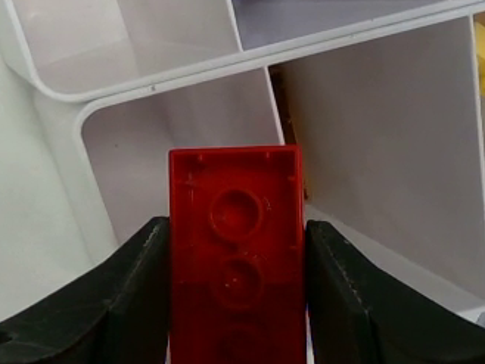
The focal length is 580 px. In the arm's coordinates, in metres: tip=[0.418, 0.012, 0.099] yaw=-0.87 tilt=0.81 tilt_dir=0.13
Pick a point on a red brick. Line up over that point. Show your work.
Red brick: at (239, 301)
Where the gripper would land: (238, 230)
Gap right in the image ≈ -0.009 m
Gap up in the image ≈ -0.009 m
Image right, in the arm's axes = (cos(yaw), sin(yaw)) = (cos(-0.87), sin(-0.87)) = (0.645, -0.764)
Image up, in the arm's axes = (-sin(yaw), cos(yaw)) = (0.764, 0.645)
Move = gap right × image right + gap up × image up = -0.009 × (0.645, -0.764) + (-0.009) × (0.764, 0.645) = (-0.013, 0.001) m
New position = tip + move = (0.418, 0.012) + (-0.013, 0.001) = (0.405, 0.013) m
Distance to move = √((-0.013)² + 0.001²) = 0.013 m
Lined up before the move (within 0.02 m)? 0.013 < 0.02, so yes
